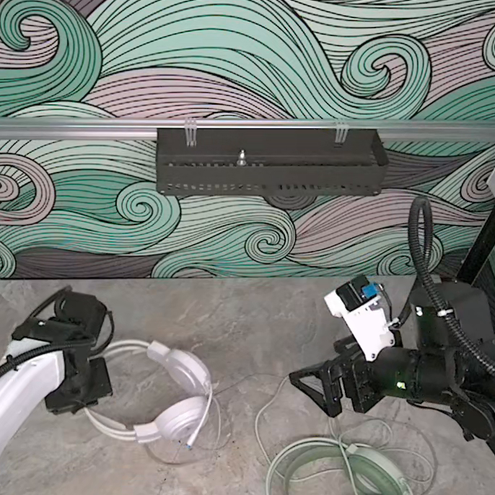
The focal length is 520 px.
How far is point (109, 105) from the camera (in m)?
0.972
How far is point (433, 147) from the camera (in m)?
1.037
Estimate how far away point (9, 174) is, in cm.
108.2
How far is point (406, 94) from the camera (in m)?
0.954
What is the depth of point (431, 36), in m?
0.881
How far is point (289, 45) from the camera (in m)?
0.887
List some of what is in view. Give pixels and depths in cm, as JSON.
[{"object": "black perforated metal tray", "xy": [237, 161], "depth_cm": 93.0}]
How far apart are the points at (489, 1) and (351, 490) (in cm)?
83.2
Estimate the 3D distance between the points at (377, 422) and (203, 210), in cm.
56.1
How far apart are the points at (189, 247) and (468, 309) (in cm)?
78.8
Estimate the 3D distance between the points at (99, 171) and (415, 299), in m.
0.759
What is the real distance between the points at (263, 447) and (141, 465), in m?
0.225
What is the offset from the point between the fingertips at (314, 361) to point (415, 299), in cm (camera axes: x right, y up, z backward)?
6.1, 7.3, 17.1
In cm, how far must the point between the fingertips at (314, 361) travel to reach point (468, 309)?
23.5
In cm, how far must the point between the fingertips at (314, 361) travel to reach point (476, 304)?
23.8
